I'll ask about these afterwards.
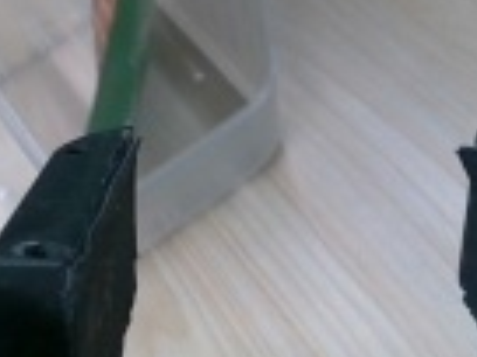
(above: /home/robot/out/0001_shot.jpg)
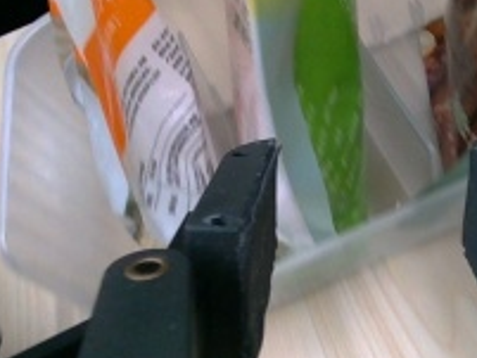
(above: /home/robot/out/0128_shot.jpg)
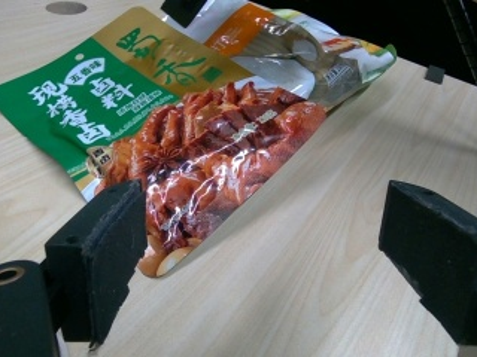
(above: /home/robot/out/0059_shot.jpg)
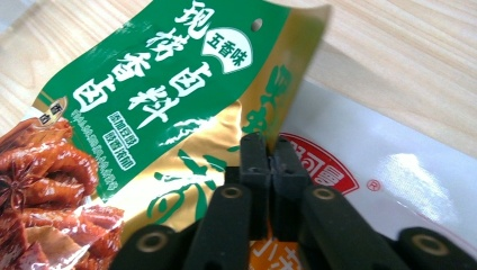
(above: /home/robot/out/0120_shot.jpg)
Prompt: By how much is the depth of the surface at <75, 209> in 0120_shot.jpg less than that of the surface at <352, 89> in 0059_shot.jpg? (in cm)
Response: 18.9 cm

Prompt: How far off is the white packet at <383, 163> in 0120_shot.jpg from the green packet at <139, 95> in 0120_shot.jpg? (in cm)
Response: about 13.5 cm

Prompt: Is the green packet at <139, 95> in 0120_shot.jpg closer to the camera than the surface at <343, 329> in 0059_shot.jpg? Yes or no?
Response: yes

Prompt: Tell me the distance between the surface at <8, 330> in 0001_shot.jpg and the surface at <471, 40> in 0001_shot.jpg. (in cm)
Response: about 27.8 cm

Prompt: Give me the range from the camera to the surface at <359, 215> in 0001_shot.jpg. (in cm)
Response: about 28.5 cm

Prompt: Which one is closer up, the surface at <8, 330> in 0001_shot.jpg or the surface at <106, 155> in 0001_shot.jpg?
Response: the surface at <8, 330> in 0001_shot.jpg

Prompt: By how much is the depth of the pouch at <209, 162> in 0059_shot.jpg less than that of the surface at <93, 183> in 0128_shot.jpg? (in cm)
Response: 4.3 cm

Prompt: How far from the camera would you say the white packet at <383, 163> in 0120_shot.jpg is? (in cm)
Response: about 12.3 cm

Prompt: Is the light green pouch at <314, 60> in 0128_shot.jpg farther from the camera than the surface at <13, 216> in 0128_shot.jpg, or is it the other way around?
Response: the surface at <13, 216> in 0128_shot.jpg

